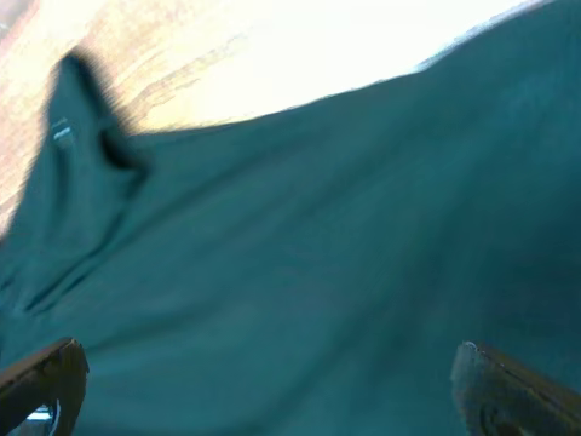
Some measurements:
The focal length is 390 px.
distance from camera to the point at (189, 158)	12 inches
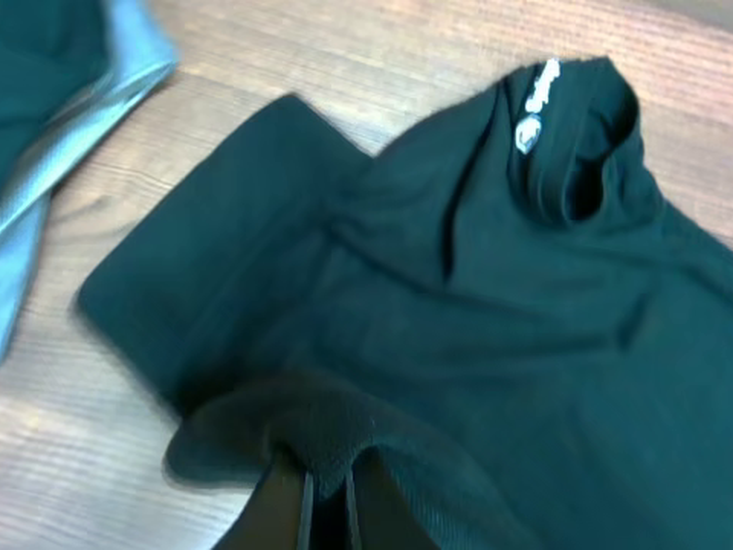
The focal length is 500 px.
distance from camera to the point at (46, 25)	8 inches
